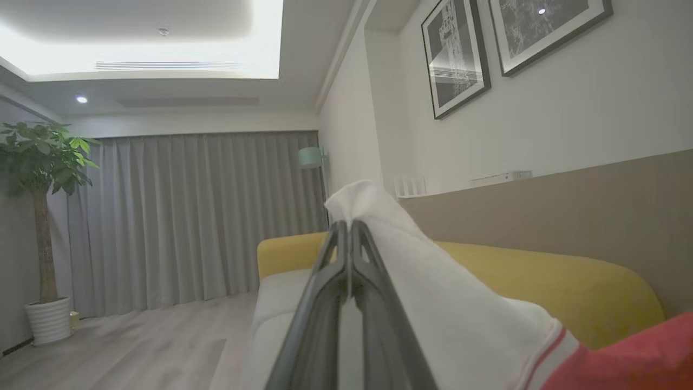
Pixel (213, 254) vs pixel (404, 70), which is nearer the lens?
Pixel (404, 70).
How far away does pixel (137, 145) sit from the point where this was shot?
3.14 meters.
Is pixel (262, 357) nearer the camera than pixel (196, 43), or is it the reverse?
Pixel (262, 357).
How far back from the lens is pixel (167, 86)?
2.75 meters.
